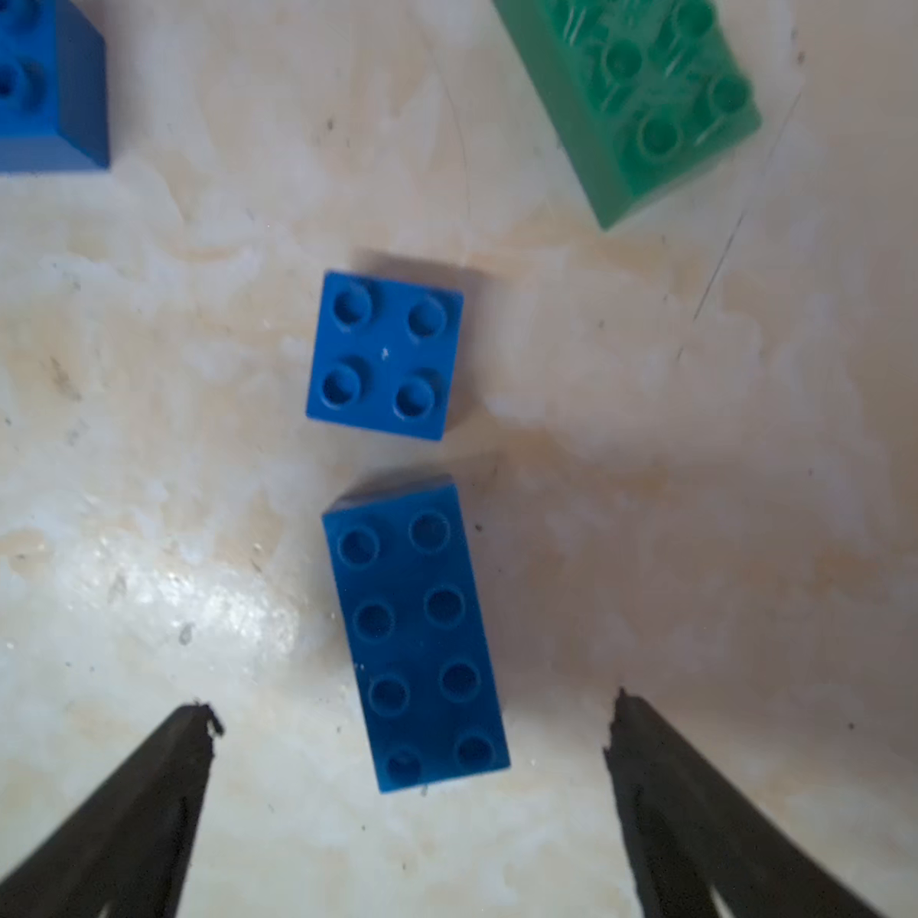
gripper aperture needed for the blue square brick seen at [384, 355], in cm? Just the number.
3.2
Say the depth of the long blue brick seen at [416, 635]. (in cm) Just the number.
12.0
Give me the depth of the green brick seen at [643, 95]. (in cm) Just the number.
11.3
